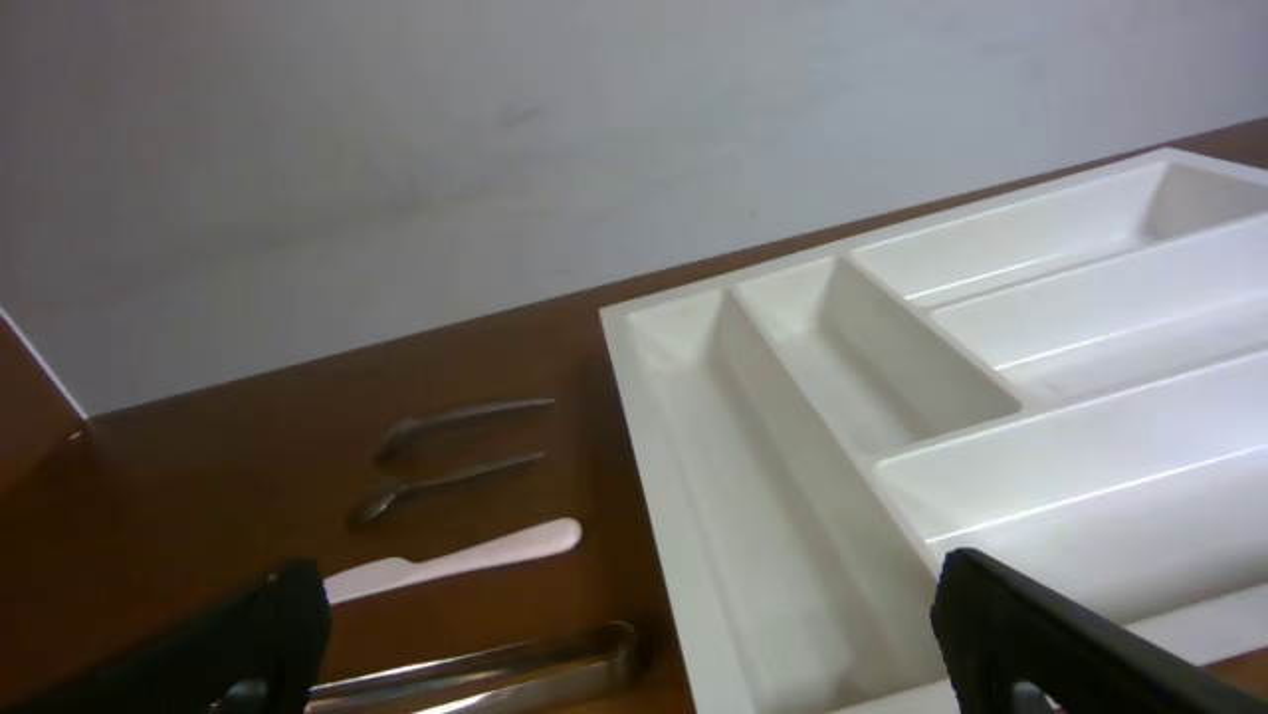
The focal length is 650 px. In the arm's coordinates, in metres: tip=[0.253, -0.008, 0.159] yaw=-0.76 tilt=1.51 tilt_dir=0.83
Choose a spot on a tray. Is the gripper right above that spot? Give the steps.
Tray: at (975, 377)
Where the gripper would land: below the picture
Gap right in the picture ~ 0.139 m
Gap up in the picture ~ 0.197 m
Picture right, in the arm's axes = (cos(yaw), sin(yaw)) = (cos(-0.76), sin(-0.76)) = (0.725, -0.689)
Picture up, in the arm's axes = (-sin(yaw), cos(yaw)) = (0.689, 0.725)
Move = gap right * picture right + gap up * picture up = 0.139 * (0.725, -0.689) + 0.197 * (0.689, 0.725) = (0.237, 0.047) m
Target = tip + move = (0.253, -0.008) + (0.237, 0.047) = (0.490, 0.039) m
Distance to move = sqrt(0.237**2 + 0.047**2) = 0.242 m
Lined up (within 0.02 m)? 0.242 >= 0.02, so no
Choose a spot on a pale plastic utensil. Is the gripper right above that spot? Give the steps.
Pale plastic utensil: at (547, 538)
Where the gripper would land: below the picture
Gap right in the picture ~ -0.086 m
Gap up in the picture ~ 0.183 m
Picture right, in the arm's axes = (cos(yaw), sin(yaw)) = (cos(-0.76), sin(-0.76)) = (0.725, -0.689)
Picture up, in the arm's axes = (-sin(yaw), cos(yaw)) = (0.689, 0.725)
Move = gap right * picture right + gap up * picture up = -0.086 * (0.725, -0.689) + 0.183 * (0.689, 0.725) = (0.064, 0.192) m
Target = tip + move = (0.253, -0.008) + (0.064, 0.192) = (0.317, 0.184) m
Distance to move = sqrt(0.064**2 + 0.192**2) = 0.202 m
Lined up (within 0.02 m)? 0.202 >= 0.02, so no
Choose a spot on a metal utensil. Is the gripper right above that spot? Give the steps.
Metal utensil: at (393, 488)
Where the gripper would land: below the picture
Gap right in the picture ~ -0.199 m
Gap up in the picture ~ 0.251 m
Picture right, in the arm's axes = (cos(yaw), sin(yaw)) = (cos(-0.76), sin(-0.76)) = (0.725, -0.689)
Picture up, in the arm's axes = (-sin(yaw), cos(yaw)) = (0.689, 0.725)
Move = gap right * picture right + gap up * picture up = -0.199 * (0.725, -0.689) + 0.251 * (0.689, 0.725) = (0.029, 0.319) m
Target = tip + move = (0.253, -0.008) + (0.029, 0.319) = (0.282, 0.311) m
Distance to move = sqrt(0.029**2 + 0.319**2) = 0.320 m
Lined up (within 0.02 m)? 0.320 >= 0.02, so no
